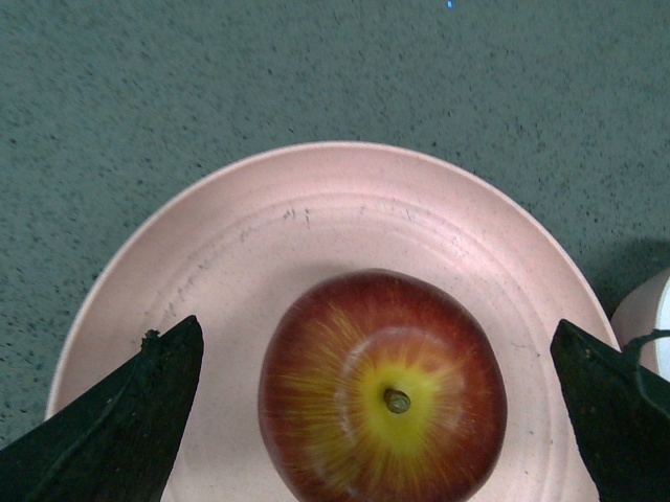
Q1. Let me know the depth of the apple. Use mm. No need to be exact.
A1. 110 millimetres

Q2. How much up-down offset separates the apple from the TCP's approach line in the tool frame in mm? No need to be exact.
A2. 21 millimetres down

